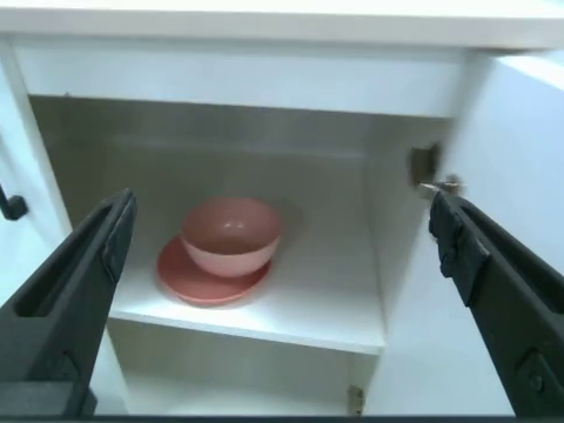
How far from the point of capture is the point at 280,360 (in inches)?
27.95

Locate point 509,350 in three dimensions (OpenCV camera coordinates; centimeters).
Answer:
(5.0, 3.1, 8.5)

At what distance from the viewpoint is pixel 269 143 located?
79.5 cm

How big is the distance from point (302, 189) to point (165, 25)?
18.35 inches

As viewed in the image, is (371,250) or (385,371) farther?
(371,250)

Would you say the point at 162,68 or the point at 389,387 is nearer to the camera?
the point at 162,68

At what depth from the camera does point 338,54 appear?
26.0cm

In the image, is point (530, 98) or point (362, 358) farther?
point (362, 358)

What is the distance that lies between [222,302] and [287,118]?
41.8cm

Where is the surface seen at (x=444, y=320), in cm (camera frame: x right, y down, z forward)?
(12.4, 8.4, 29.7)

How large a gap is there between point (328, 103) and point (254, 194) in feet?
1.324

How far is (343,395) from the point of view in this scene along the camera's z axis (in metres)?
0.662

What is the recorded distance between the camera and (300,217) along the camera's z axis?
0.627 metres

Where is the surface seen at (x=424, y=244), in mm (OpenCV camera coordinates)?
(122, 29, 331)

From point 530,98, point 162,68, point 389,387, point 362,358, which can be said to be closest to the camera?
point 530,98

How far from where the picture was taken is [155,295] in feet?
1.635

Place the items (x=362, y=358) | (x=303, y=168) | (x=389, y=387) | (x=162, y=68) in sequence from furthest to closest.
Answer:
(x=303, y=168) → (x=362, y=358) → (x=389, y=387) → (x=162, y=68)

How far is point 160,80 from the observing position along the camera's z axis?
0.937 ft

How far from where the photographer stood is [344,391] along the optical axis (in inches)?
26.15

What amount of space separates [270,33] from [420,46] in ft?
0.320

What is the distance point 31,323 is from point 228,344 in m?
0.711

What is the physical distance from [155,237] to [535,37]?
20.24 inches

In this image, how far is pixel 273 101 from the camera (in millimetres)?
290
